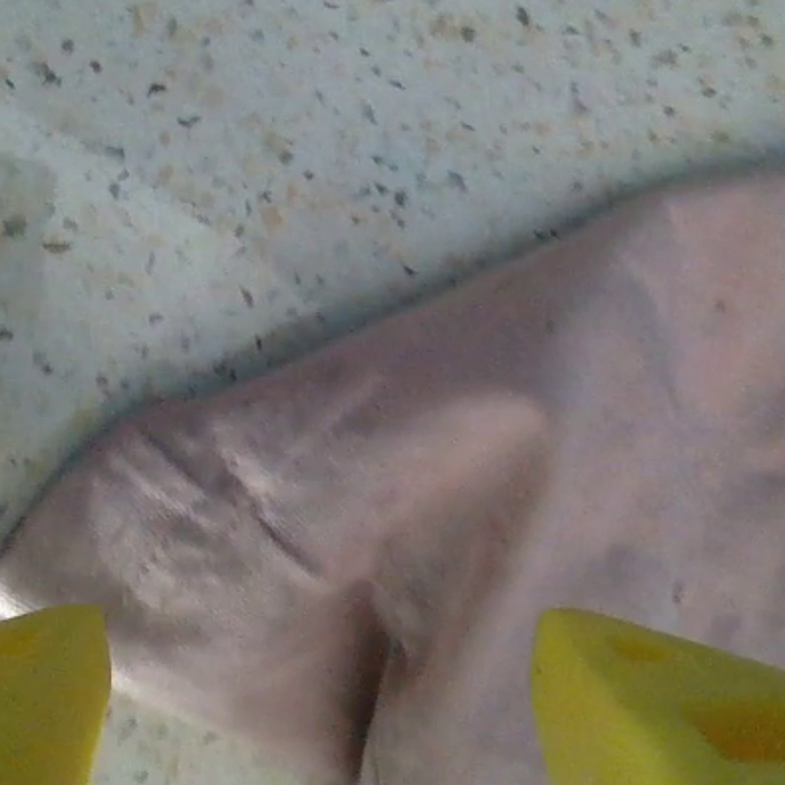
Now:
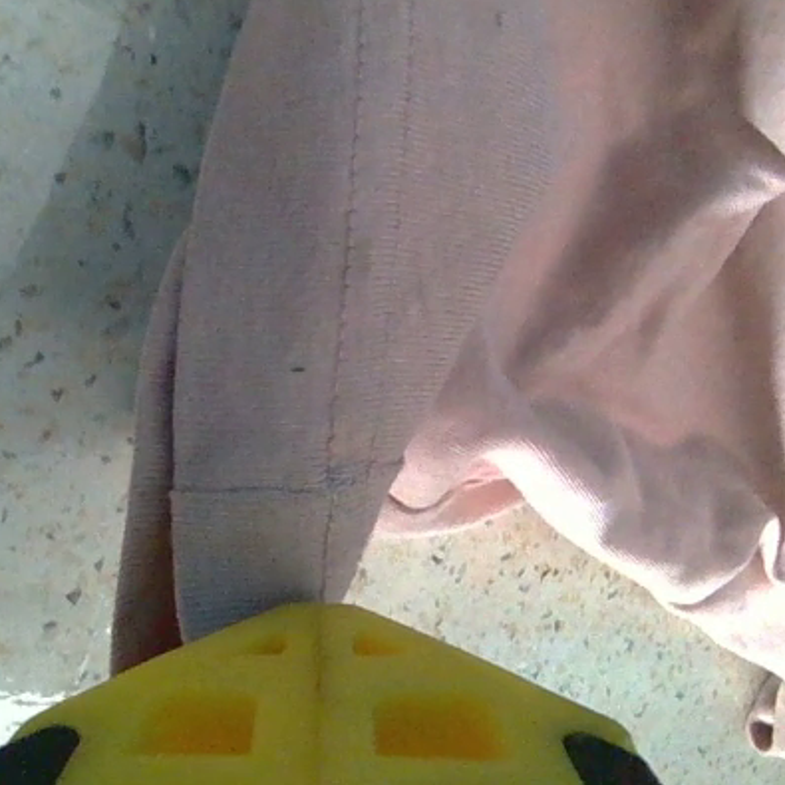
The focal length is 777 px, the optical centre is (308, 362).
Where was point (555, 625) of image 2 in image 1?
out of view
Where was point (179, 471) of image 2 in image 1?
moved
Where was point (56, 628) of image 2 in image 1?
out of view
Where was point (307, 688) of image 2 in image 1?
on the gripper
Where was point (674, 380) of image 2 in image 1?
out of view
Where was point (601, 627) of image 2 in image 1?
out of view
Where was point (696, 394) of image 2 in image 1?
out of view
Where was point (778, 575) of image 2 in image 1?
out of view
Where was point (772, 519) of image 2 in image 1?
out of view
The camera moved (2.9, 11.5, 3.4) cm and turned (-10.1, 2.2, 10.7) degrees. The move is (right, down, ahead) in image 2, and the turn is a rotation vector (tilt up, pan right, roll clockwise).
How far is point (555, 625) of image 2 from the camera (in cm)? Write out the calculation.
In image 1: out of view, so can't triangulate
Depth ≈ 21.1 cm
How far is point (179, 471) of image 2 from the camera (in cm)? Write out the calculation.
In image 1: it moved, so can't triangulate
Depth ≈ 9.8 cm
